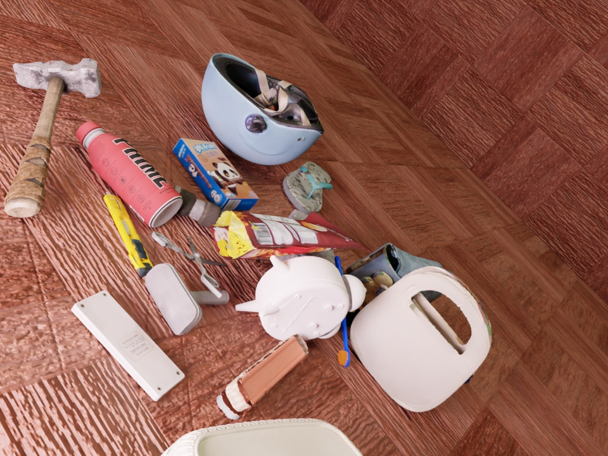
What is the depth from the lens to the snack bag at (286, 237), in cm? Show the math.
Opposite edges: (215, 244), (361, 245)
Actual size across the line of sight ≈ 20.7 cm
Size in pixels = sqrt((361 - 215)^2 + (245 - 244)^2) = 146 px
Focal length ≈ 580 px
Distance = focal length * actual size / size in pixels = 580 * 20.7 / 146 = 82.2 cm
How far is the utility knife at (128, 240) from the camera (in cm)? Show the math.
Opposite edges: (108, 193), (146, 274)
Actual size across the line of sight ≈ 11.8 cm
Size in pixels = sqrt((146 - 108)^2 + (274 - 193)^2) = 89 px
Distance = focal length * actual size / size in pixels = 580 * 11.8 / 89 = 76.9 cm
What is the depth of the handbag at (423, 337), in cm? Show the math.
Opposite edges: (374, 379), (474, 295)
Actual size across the line of sight ≈ 20.3 cm
Size in pixels = sqrt((474 - 374)^2 + (379 - 295)^2) = 131 px
Distance = focal length * actual size / size in pixels = 580 * 20.3 / 131 = 89.9 cm
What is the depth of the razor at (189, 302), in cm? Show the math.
Opposite edges: (155, 265), (199, 322)
Actual size across the line of sight ≈ 9.2 cm
Size in pixels = sqrt((199 - 155)^2 + (322 - 265)^2) = 72 px
Distance = focal length * actual size / size in pixels = 580 * 9.2 / 72 = 74.1 cm
